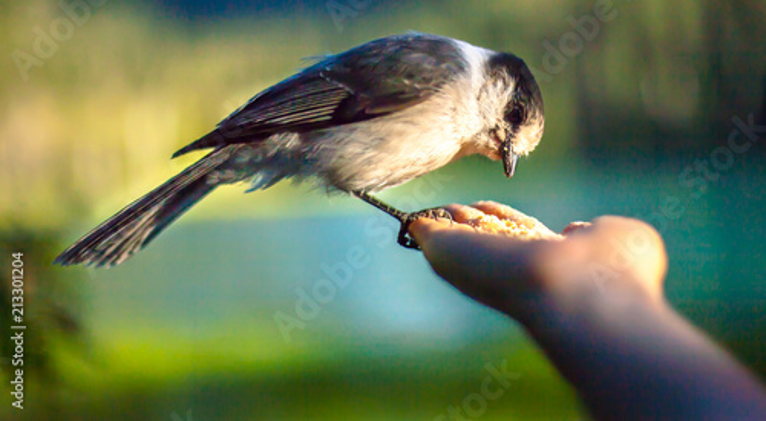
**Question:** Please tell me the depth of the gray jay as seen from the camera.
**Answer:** 41.7 centimetres.

